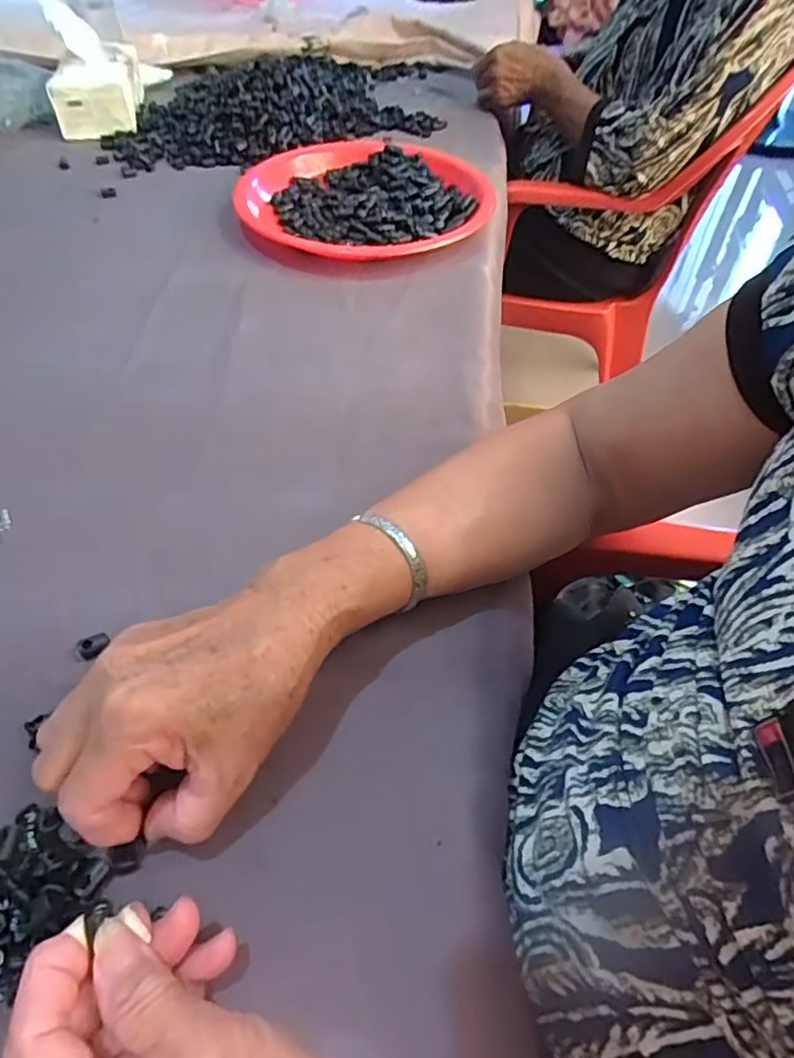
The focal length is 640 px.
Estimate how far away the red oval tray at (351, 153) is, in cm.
67.9
